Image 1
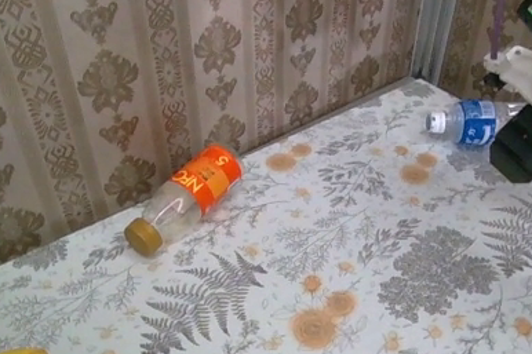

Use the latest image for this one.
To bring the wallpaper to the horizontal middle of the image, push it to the right.
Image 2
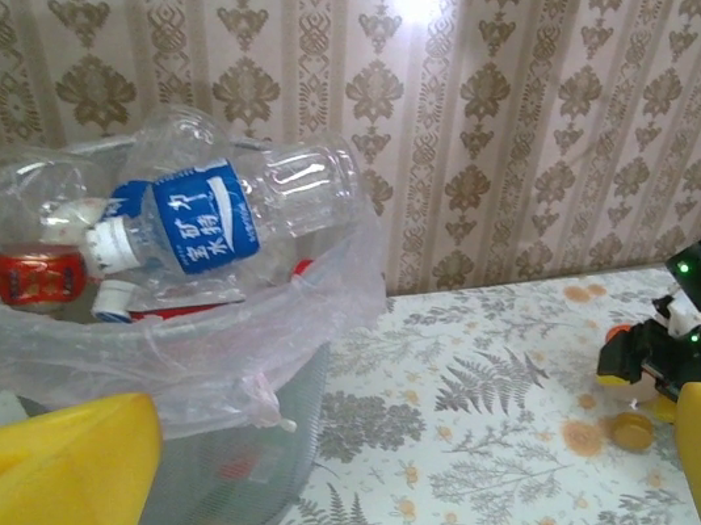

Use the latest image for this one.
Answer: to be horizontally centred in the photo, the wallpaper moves left.
